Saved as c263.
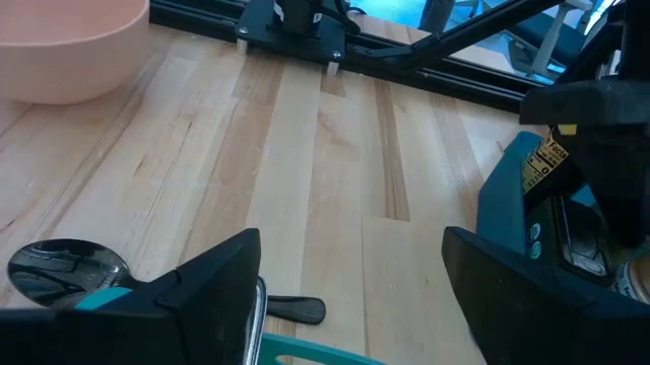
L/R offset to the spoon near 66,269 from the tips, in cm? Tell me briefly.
Close to 14.8 cm to the left.

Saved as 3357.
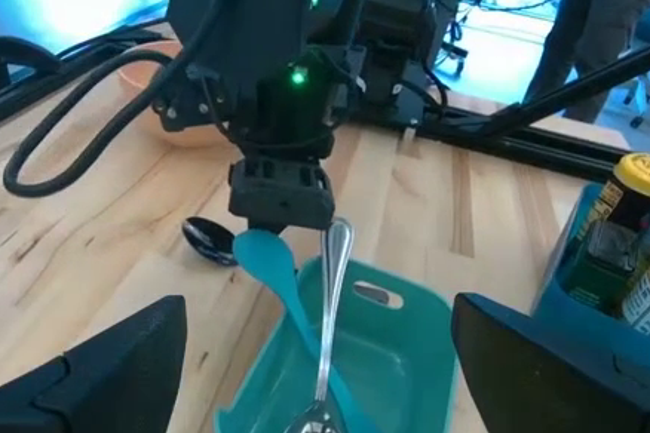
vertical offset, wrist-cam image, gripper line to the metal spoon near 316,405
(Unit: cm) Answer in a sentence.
I'd say 13.0 cm down.

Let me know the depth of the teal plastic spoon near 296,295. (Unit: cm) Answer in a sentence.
It's 30.1 cm away.

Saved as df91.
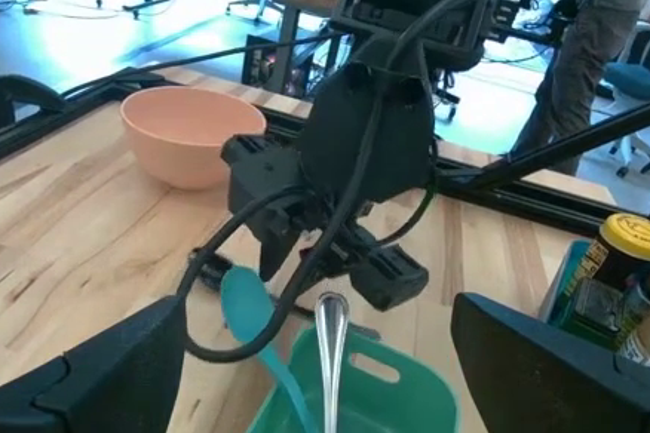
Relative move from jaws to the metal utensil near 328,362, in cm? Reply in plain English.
1.7 cm to the right, 11.8 cm down and 15.2 cm forward, gripper frame.

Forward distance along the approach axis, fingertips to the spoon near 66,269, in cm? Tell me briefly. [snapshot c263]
Roughly 4.9 cm ahead of the tips.

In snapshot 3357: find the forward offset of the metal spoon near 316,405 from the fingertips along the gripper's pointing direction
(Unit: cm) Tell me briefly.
12.7 cm from the fingertips.

